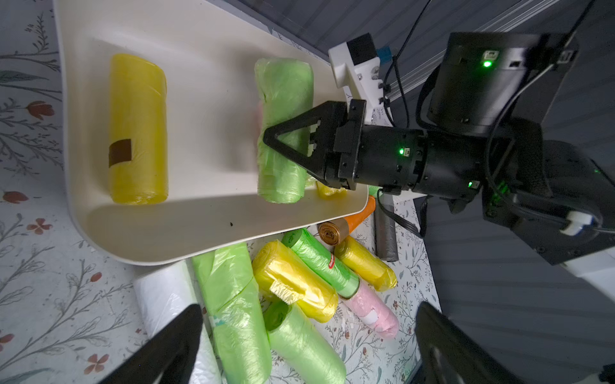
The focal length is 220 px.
If the goal is alignment with the pink roll near 366,304, is the correct sideways move for the gripper right or left?
=> right
Does the gripper lie to the right of the small yellow roll near 351,252 in the frame? (Y/N)
=> N
